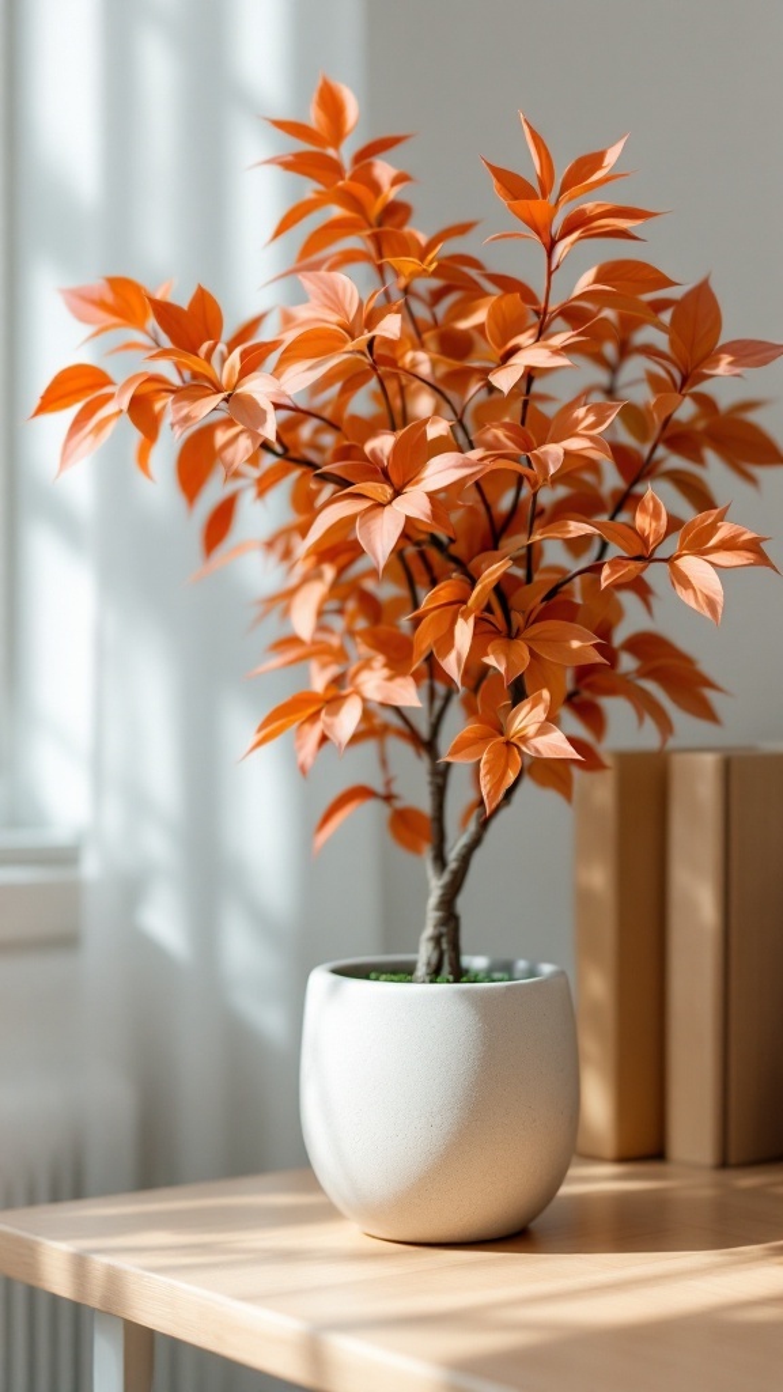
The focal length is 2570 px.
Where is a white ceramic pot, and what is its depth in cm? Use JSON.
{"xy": [441, 1097], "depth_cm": 130.1}
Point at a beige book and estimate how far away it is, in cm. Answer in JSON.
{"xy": [621, 953], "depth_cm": 152.5}
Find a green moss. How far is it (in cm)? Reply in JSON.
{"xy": [443, 979], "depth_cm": 139.0}
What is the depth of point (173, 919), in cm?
160.6
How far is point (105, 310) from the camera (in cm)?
135.0
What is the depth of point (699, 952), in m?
1.503
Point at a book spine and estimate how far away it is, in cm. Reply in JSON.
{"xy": [696, 960], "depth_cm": 150.4}
